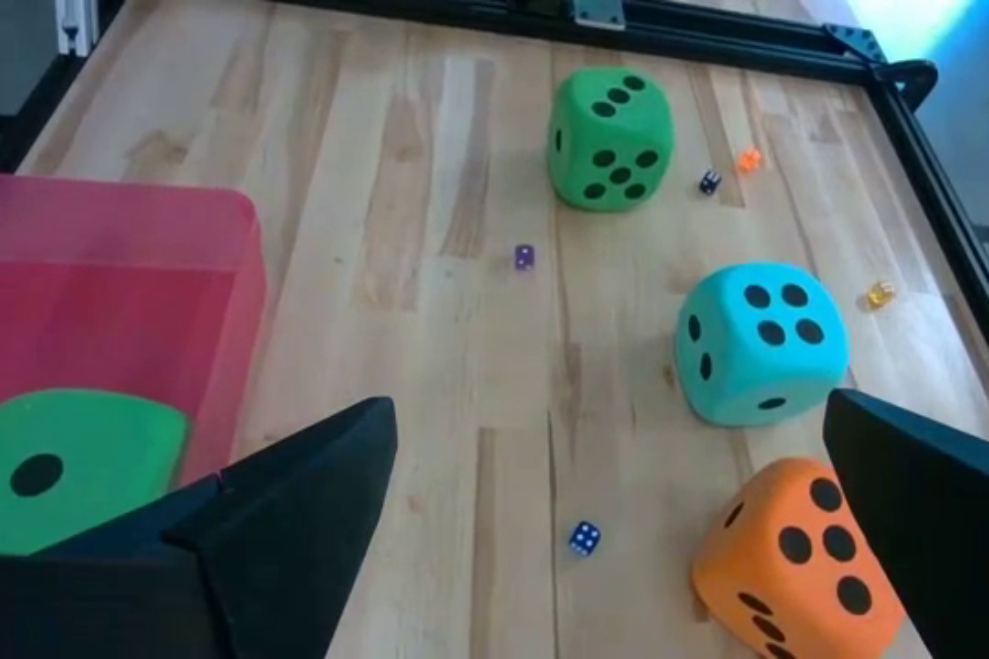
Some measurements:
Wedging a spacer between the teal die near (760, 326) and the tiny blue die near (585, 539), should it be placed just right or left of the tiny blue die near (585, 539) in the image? right
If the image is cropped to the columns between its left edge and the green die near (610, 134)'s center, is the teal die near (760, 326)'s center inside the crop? no
